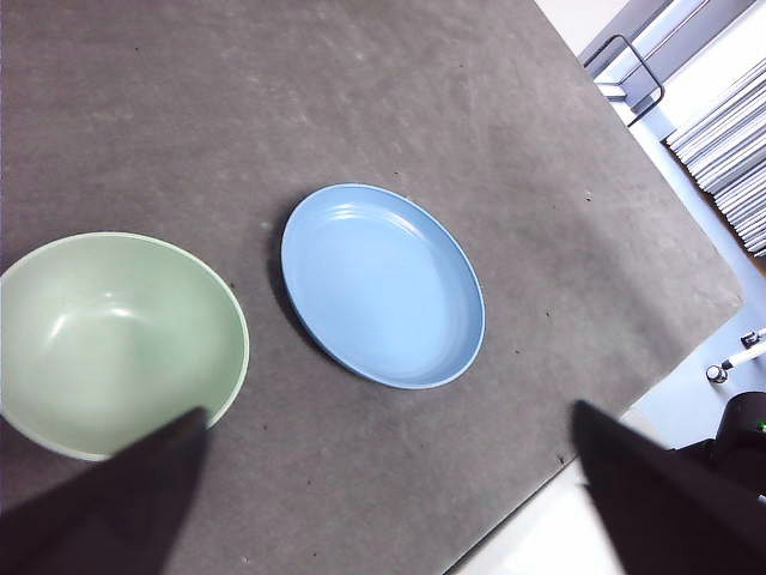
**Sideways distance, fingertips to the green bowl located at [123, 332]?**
Left 17.6 cm

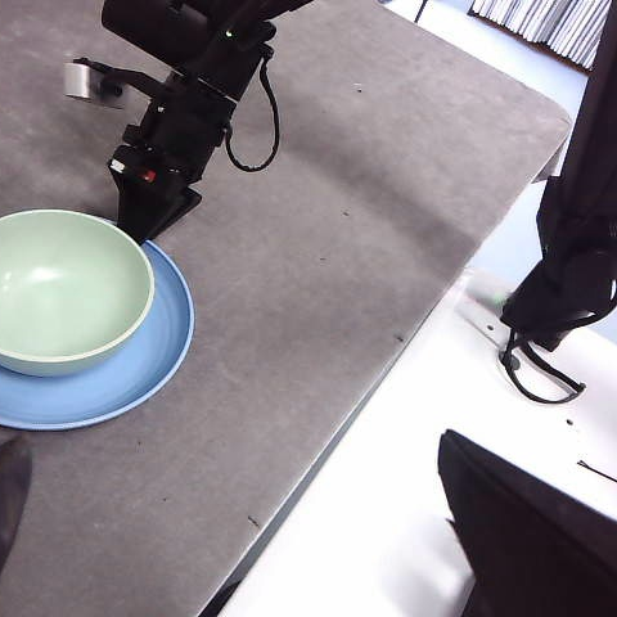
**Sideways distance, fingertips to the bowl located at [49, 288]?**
Left 14.9 cm

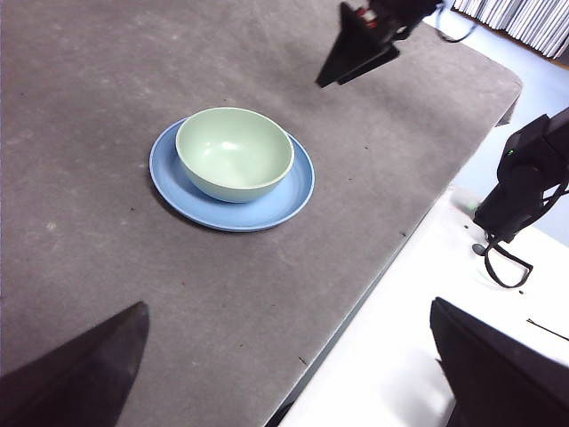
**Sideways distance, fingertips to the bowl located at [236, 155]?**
Left 7.4 cm

